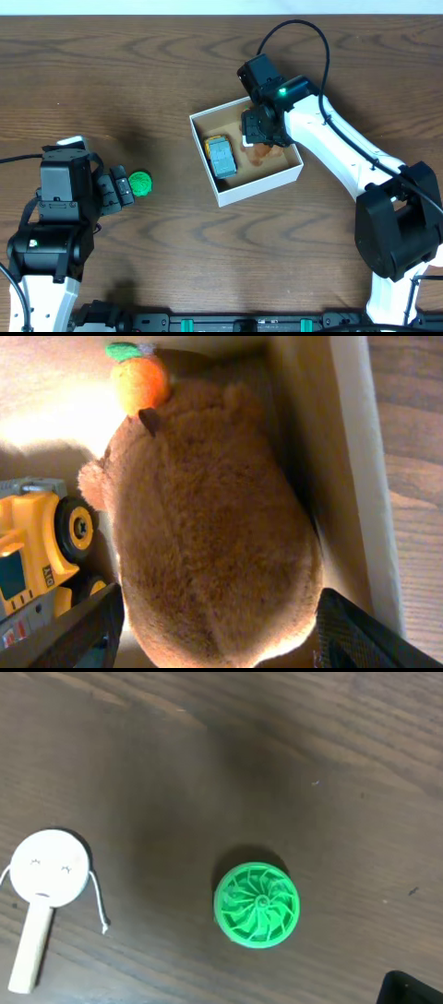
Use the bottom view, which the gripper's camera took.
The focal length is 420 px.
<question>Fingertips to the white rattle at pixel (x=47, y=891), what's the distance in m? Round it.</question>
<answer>0.19 meters</answer>
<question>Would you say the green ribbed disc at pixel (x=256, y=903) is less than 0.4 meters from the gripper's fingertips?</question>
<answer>yes</answer>
